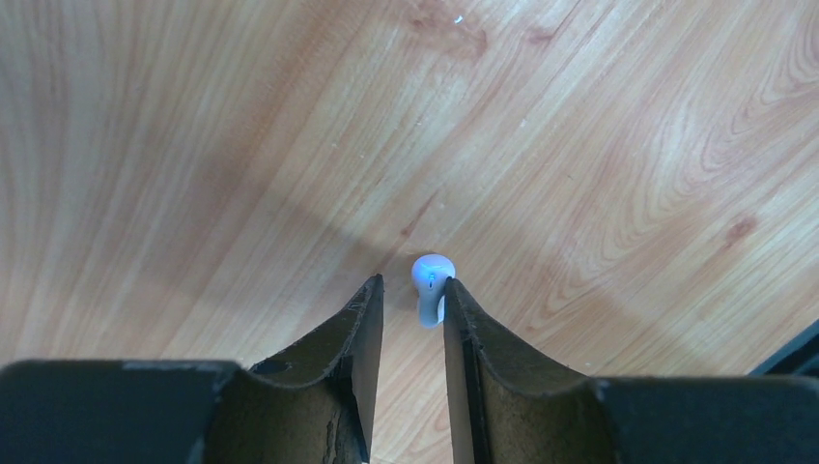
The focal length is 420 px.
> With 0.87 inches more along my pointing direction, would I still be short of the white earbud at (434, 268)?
no
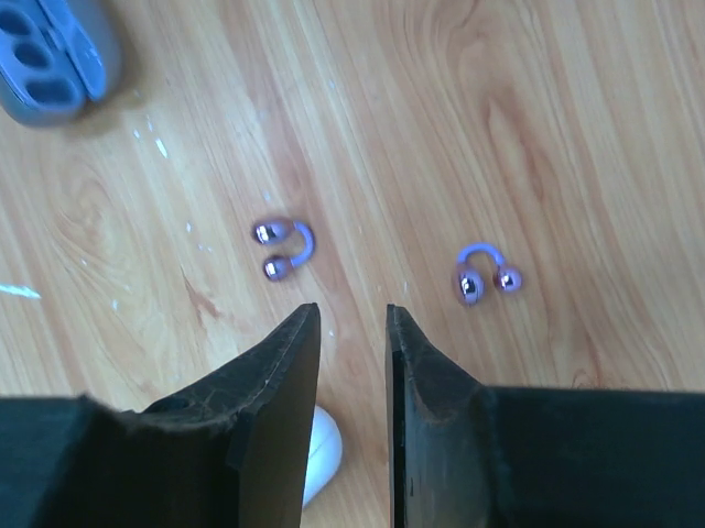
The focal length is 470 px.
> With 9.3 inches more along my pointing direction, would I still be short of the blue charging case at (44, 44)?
no
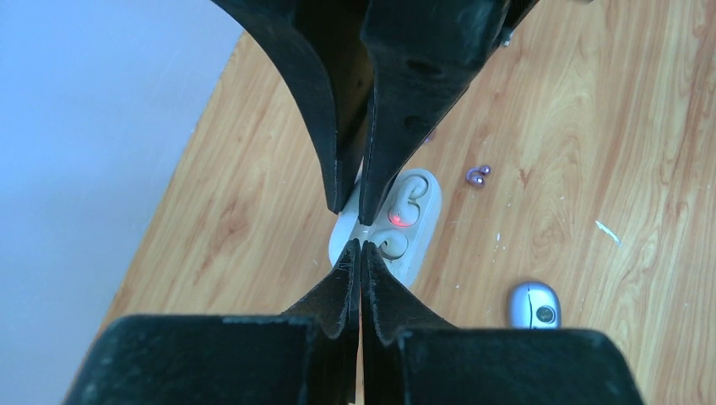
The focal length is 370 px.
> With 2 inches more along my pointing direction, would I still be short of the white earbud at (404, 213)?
no
